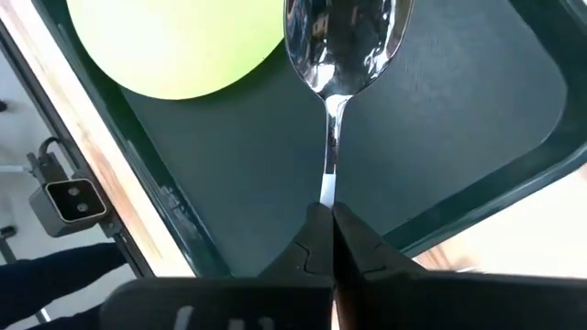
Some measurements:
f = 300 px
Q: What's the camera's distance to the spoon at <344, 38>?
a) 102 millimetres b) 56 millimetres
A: a
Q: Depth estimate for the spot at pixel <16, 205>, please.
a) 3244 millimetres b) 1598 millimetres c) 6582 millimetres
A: b
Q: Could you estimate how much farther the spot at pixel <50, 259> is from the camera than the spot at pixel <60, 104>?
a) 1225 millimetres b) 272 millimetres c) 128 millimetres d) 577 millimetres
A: d
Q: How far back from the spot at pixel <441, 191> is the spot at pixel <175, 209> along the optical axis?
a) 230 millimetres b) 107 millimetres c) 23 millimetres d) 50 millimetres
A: d
